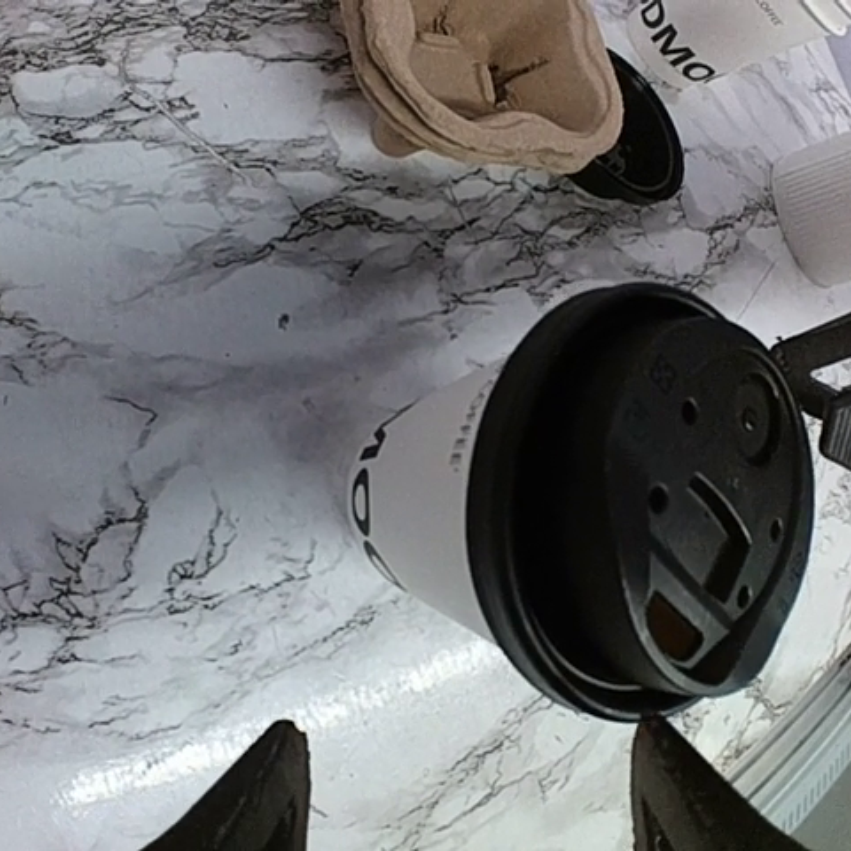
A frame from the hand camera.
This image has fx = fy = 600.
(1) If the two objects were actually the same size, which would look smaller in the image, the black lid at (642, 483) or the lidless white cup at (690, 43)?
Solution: the lidless white cup
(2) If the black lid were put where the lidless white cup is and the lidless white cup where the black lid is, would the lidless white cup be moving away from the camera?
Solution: no
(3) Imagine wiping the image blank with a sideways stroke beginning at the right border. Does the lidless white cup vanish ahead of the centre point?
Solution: yes
